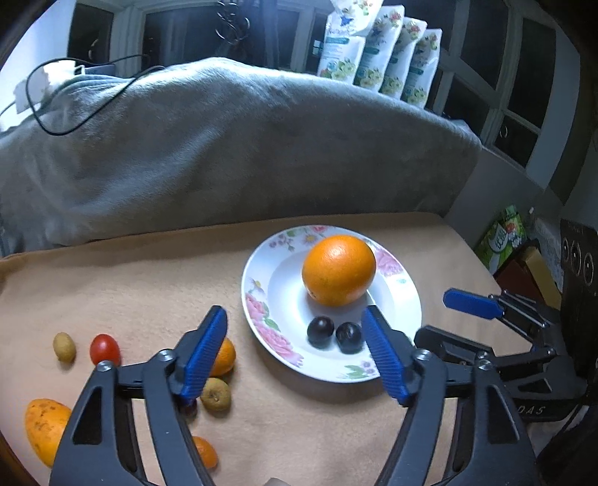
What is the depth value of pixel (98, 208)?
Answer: Roughly 0.172 m
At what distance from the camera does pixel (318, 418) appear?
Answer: Roughly 0.146 m
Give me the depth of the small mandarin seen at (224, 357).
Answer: Roughly 0.151 m
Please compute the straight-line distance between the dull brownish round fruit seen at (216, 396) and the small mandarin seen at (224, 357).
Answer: Roughly 0.031 m
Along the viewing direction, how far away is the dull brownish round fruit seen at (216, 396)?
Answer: Roughly 0.134 m
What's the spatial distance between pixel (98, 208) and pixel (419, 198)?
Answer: Roughly 0.457 m
